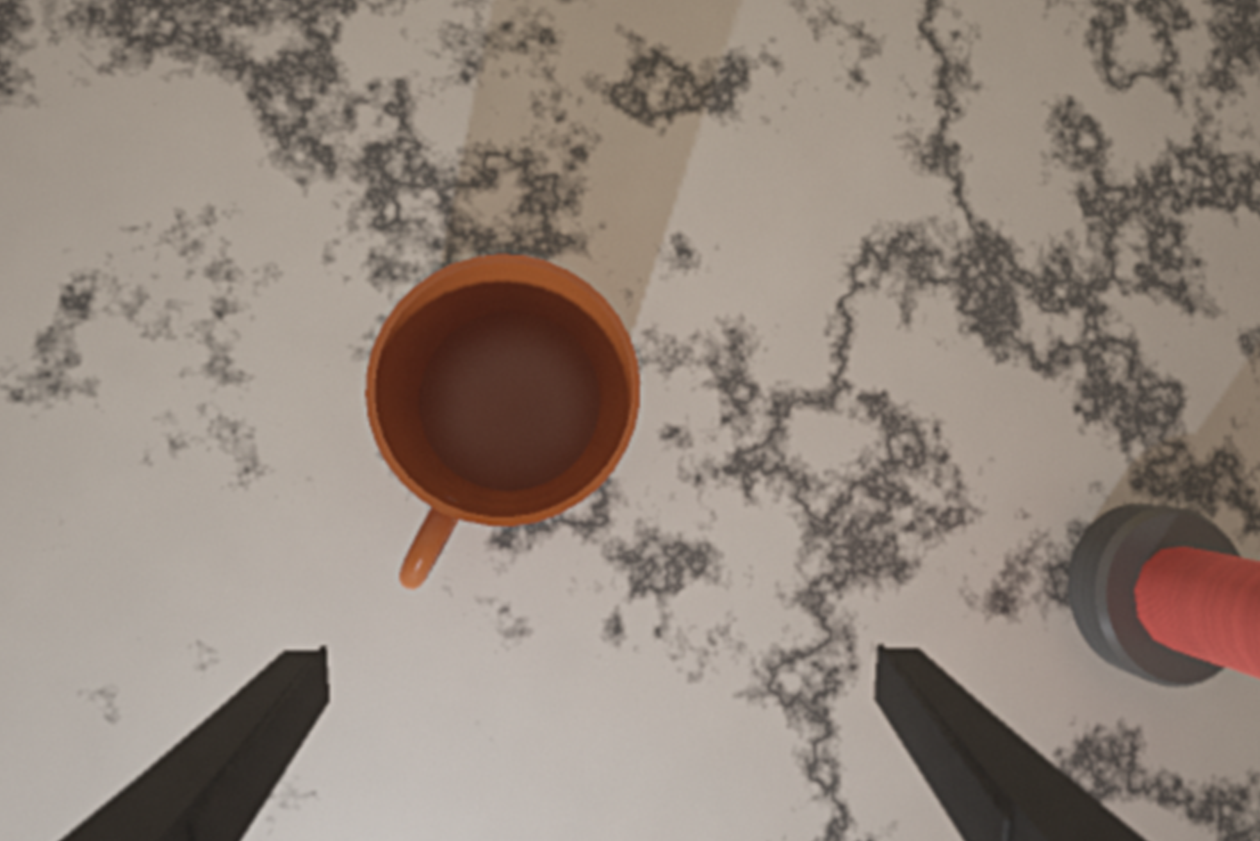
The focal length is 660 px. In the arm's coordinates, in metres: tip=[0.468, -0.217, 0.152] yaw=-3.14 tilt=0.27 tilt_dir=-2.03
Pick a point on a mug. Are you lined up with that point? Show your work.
Mug: at (500, 397)
Where the gripper would land: (550, 516)
Error right in the image ≈ -0.025 m
Error up in the image ≈ 0.056 m
Image right, in the arm's axes = (cos(yaw), sin(yaw)) = (cos(-3.14), sin(-3.14)) = (-1.000, -0.002)
Image up, in the arm's axes = (-sin(yaw), cos(yaw)) = (0.002, -1.000)
Move = error right × image right + error up × image up = -0.025 × (-1.000, -0.002) + 0.056 × (0.002, -1.000) = (0.025, -0.056) m
New position = tip + move = (0.468, -0.217) + (0.025, -0.056) = (0.493, -0.273) m
Distance to move = √(0.025² + (-0.056)²) = 0.061 m
Lined up (within 0.02 m)? 0.061 ≥ 0.02, so no
